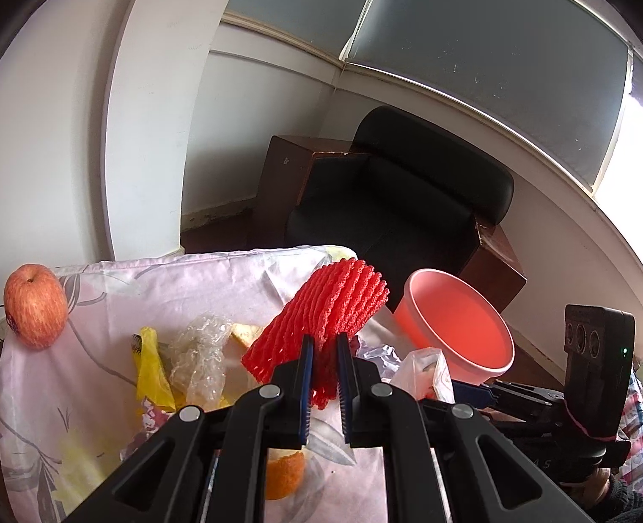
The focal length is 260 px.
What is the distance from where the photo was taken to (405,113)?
1111 millimetres

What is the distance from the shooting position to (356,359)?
0.097 metres

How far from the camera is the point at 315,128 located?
149.4cm

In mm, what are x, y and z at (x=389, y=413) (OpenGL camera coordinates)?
(20, -44, -65)

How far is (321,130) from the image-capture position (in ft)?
5.043

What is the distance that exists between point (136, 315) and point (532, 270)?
1596mm

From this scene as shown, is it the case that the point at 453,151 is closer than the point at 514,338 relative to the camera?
Yes

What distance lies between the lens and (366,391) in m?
0.077

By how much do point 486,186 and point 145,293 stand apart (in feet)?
4.027

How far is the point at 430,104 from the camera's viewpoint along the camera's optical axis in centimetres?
107.6

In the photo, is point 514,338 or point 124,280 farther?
point 514,338

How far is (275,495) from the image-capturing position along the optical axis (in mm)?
133

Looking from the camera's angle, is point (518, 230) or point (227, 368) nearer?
point (227, 368)

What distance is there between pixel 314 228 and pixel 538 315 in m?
1.404

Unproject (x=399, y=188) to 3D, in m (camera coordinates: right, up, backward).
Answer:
(0.342, 0.326, -1.085)

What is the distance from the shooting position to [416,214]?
1063 mm

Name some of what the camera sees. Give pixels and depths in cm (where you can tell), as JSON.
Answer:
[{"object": "floral tablecloth", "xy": [116, 285], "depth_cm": 23.2}, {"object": "white plastic bag", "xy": [421, 370], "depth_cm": 16.0}, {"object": "apple", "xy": [35, 306]}, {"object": "yellow wrapper", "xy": [152, 370], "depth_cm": 15.4}, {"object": "crumpled clear plastic wrap", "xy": [199, 353]}, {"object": "red foam fruit net", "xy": [328, 317]}]

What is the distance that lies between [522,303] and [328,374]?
1588 millimetres
